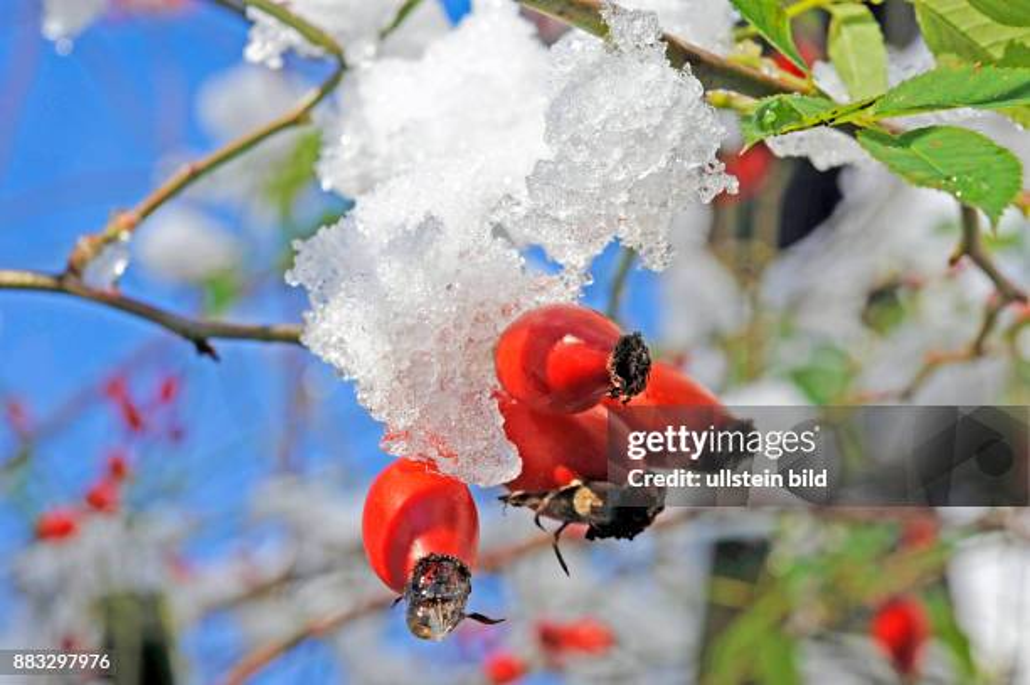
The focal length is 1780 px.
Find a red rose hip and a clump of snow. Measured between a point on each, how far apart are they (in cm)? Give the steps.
Red rose hip: at (569, 359), depth ≈ 21.7 cm
Clump of snow: at (421, 322), depth ≈ 22.8 cm
Offset in the image plane ≈ 1.9 cm
Depth offset = 22.8 - 21.7 = 1.1 cm
Total distance = √(offset in the image plane² + depth offset²) = √(1.9² + 1.1²) = 2.2 cm
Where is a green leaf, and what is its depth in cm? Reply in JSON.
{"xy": [951, 164], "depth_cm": 21.2}
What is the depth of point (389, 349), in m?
0.228
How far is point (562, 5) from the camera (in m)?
0.221
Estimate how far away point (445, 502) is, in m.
0.225
